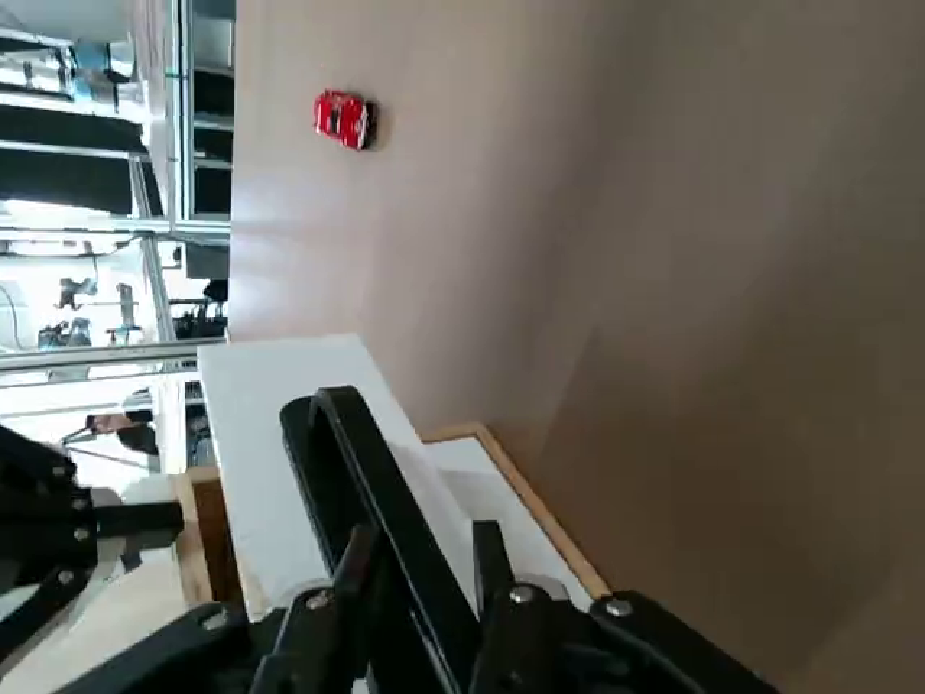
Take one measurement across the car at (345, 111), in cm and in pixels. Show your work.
Physical size: about 4.5 cm
Endpoints: (338, 139), (350, 93)
Apparent size = sqrt((350 - 338)^2 + (139 - 93)^2) = 48 px
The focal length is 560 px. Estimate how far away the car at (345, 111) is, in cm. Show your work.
Distance = focal length * physical size / apparent size = 560 * 4.5 / 48 = 52.5 cm
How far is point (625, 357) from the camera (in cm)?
29.1
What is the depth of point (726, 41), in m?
0.230
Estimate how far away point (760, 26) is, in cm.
21.8
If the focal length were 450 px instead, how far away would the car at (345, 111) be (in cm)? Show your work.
Distance = focal length * physical size / apparent size = 450 * 4.5 / 48 = 42.2 cm
